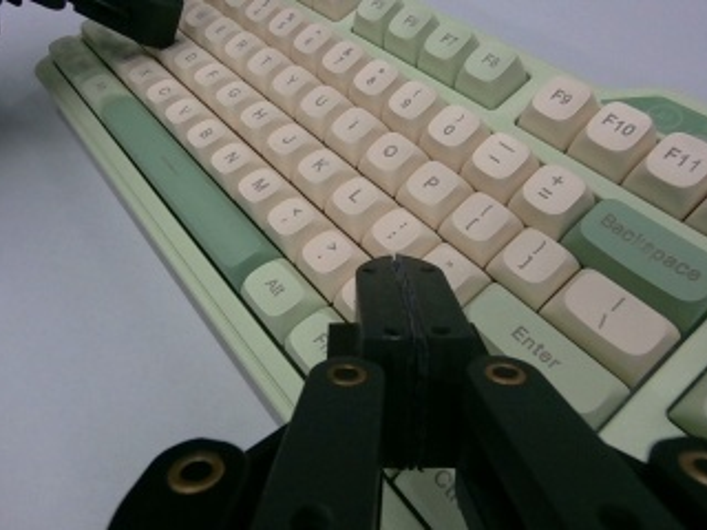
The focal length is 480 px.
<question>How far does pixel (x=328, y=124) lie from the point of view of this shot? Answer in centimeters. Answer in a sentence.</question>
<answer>Relative to the camera, pixel (x=328, y=124) sits at a depth of 17.0 cm.</answer>
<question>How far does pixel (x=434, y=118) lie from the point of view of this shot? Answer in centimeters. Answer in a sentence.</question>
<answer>Relative to the camera, pixel (x=434, y=118) sits at a depth of 15.8 cm.</answer>
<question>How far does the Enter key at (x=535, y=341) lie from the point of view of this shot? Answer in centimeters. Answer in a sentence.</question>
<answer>Relative to the camera, the Enter key at (x=535, y=341) sits at a depth of 11.6 cm.</answer>
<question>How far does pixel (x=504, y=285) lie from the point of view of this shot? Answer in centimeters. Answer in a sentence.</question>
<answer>Relative to the camera, pixel (x=504, y=285) sits at a depth of 12.9 cm.</answer>
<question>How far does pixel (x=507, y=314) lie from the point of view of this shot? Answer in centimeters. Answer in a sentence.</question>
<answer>Relative to the camera, pixel (x=507, y=314) sits at a depth of 12.1 cm.</answer>
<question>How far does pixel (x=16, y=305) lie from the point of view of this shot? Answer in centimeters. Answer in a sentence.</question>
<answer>Relative to the camera, pixel (x=16, y=305) sits at a depth of 19.1 cm.</answer>
